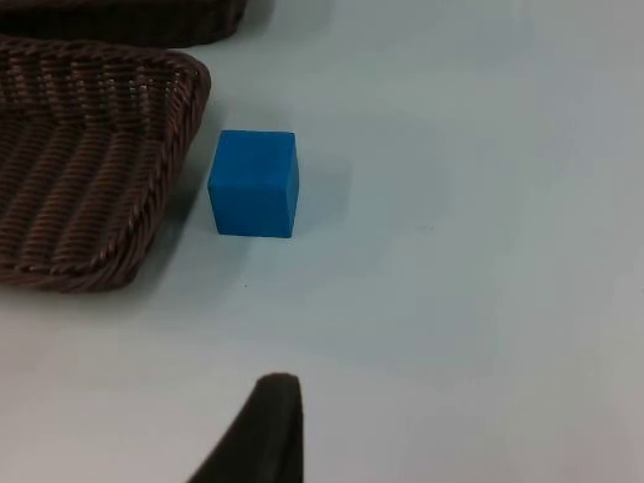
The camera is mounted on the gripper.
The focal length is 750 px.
Operator: Ignore everything else; how wide is the blue cube?
Robot: 59 mm wide.
